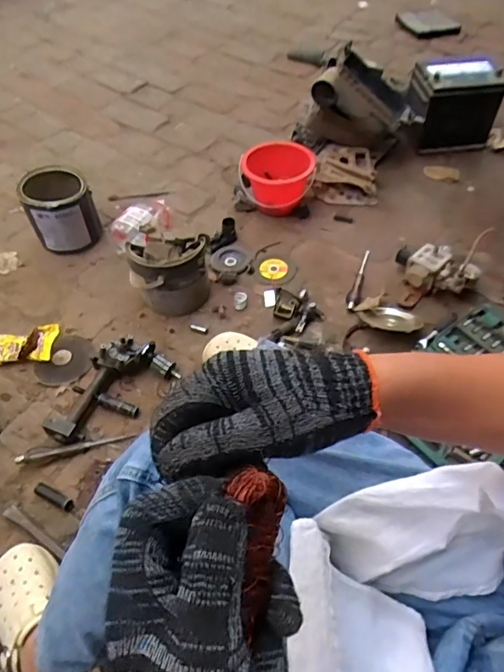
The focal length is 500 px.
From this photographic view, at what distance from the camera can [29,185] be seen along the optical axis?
1051 mm

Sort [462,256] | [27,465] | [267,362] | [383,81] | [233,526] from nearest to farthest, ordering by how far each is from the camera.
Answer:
[233,526]
[267,362]
[27,465]
[462,256]
[383,81]

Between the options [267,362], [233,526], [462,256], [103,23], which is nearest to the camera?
[233,526]

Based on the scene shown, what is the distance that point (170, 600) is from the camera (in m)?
0.22

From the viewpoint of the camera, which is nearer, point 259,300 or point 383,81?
point 259,300

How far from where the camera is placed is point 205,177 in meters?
1.31

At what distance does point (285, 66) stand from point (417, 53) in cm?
55.2

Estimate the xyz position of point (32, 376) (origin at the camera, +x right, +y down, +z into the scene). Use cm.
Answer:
(-43.2, 7.9, 97.7)

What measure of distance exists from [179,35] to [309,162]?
0.79 m

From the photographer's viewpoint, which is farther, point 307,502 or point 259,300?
point 259,300

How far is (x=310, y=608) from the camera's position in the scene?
0.38 metres

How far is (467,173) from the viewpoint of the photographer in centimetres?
137.6

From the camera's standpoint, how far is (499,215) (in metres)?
1.27

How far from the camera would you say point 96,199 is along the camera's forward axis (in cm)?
126.7

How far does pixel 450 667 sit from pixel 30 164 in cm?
143.3

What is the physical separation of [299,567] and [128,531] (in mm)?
213

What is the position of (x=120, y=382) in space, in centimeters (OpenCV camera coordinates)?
(-25.5, 9.0, 96.6)

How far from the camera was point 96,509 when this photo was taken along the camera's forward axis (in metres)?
0.49

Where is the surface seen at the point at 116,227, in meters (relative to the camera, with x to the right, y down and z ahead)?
(-0.297, -0.238, 1.090)

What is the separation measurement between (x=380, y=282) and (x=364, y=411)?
89.6 cm

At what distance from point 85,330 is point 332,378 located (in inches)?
34.38

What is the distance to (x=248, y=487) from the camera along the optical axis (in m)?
0.24

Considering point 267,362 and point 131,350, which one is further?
point 131,350
